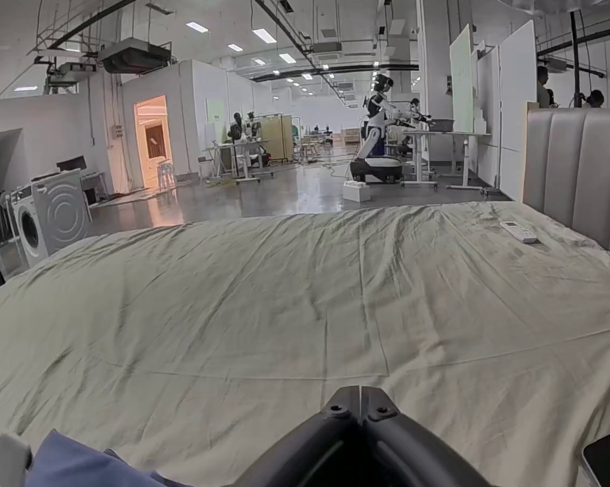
I need to know which of the spot at pixel <508, 144> and the spot at pixel <161, 391> is farther from the camera. Reply in plain English.
Answer:
My answer is the spot at pixel <508, 144>.
Please tell me whether the spot at pixel <385, 78> or the spot at pixel <163, 71> is farther from the camera. Reply in plain English.
Answer:
My answer is the spot at pixel <163, 71>.
What's the distance between the spot at pixel <410, 339> and the spot at pixel <161, 391>? A rough figure will do. Reply in plain English.
Answer:
About 1 ft.
Report the depth value at the spot at pixel <345, 86>. A rough figure will do. Reply in plain English.
Answer:
It's roughly 22 ft from the lens.
Between the spot at pixel <163, 71> and the spot at pixel <508, 144>, how far is it? A rough figure will do. Reply in plain English.
Answer:
Around 24 ft.
Can you see whether the spot at pixel <410, 339> or the spot at pixel <448, 385> is farther from the camera? Reply in plain English.
Answer:
It's the spot at pixel <410, 339>.
